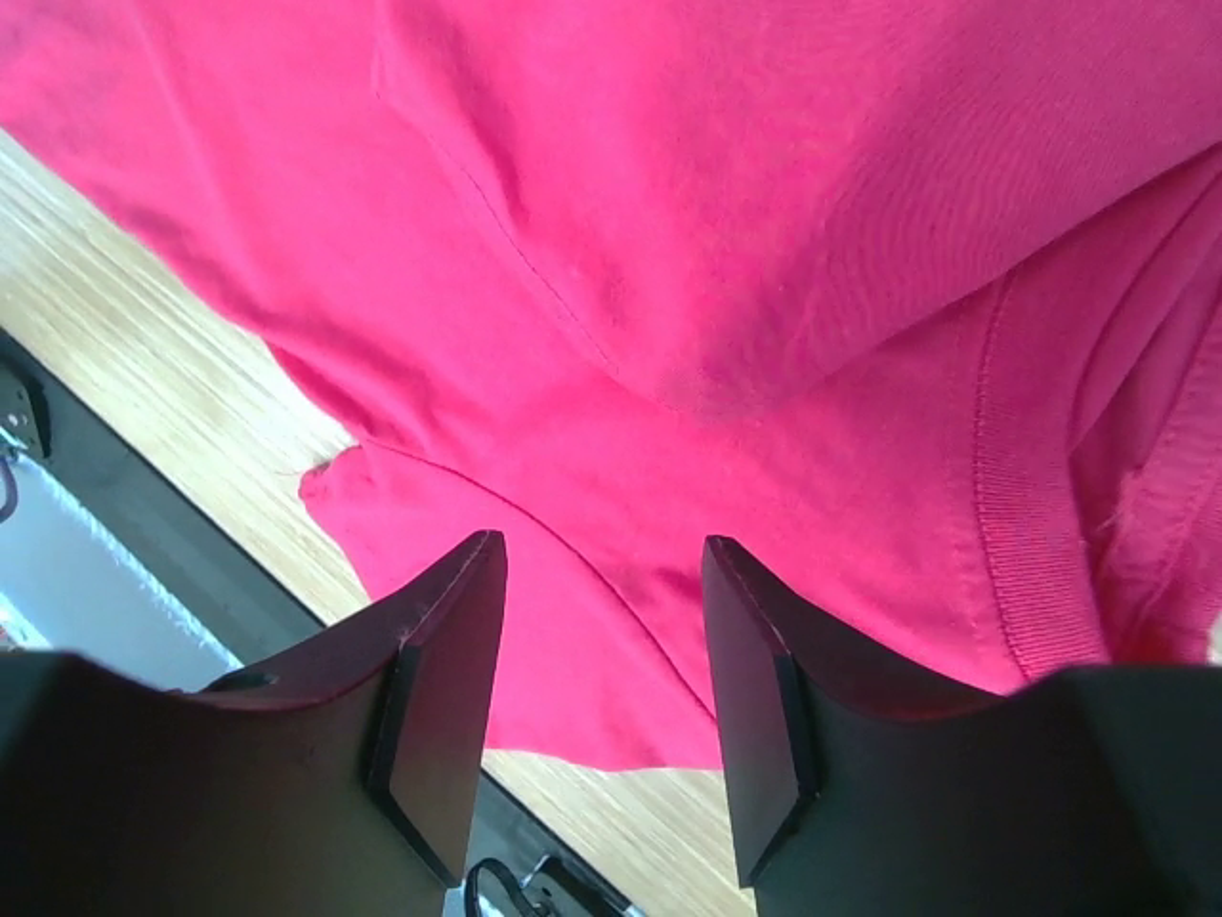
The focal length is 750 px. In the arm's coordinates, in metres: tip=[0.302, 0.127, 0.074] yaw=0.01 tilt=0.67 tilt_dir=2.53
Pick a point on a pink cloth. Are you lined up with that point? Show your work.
Pink cloth: pixel (766, 230)
Spot straight below the gripper: (727, 435)
Offset right in the picture ≈ 0.008 m
Offset up in the picture ≈ 0.054 m
Picture right, in the arm's axes = (cos(yaw), sin(yaw)) = (cos(0.01), sin(0.01)) = (1.000, 0.010)
Picture up, in the arm's axes = (-sin(yaw), cos(yaw)) = (-0.010, 1.000)
Move = offset right · picture right + offset up · picture up = 0.008 · (1.000, 0.010) + 0.054 · (-0.010, 1.000) = (0.007, 0.054) m
Target = tip + move = (0.302, 0.127) + (0.007, 0.054) = (0.309, 0.181) m
Length of the move = √(0.007² + 0.054²) = 0.054 m
Lined up (within 0.02 m)? 0.054 ≥ 0.02, so no
